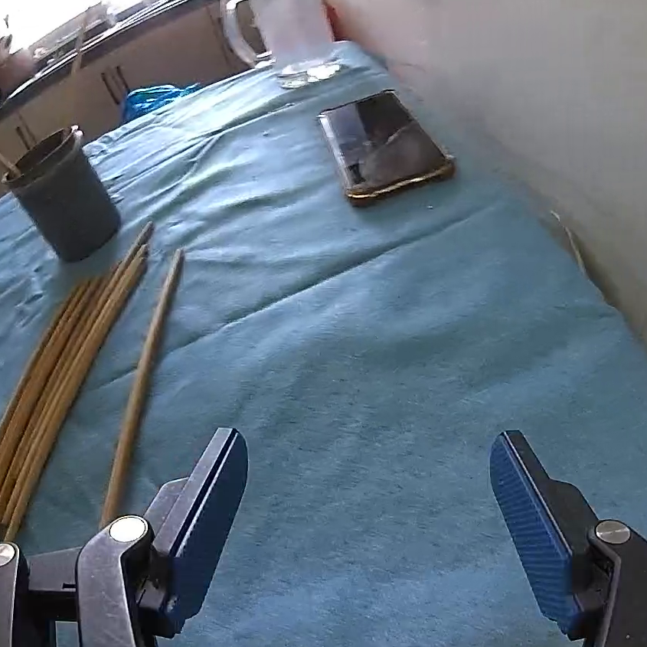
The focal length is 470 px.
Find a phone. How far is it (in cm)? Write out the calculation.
Position in the image: (382, 149)
Edge pixels: (335, 161), (426, 131)
Size in pixels = sqrt((426 - 335)^2 + (161 - 131)^2) = 96 px
True size ≈ 7.6 cm
Distance from the camera = focal length * true size / size in pixels = 470 * 7.6 / 96 = 37.2 cm
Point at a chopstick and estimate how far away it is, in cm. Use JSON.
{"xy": [135, 405], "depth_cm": 24.4}
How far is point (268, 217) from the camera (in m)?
0.339
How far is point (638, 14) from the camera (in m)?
0.239
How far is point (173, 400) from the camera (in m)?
0.245
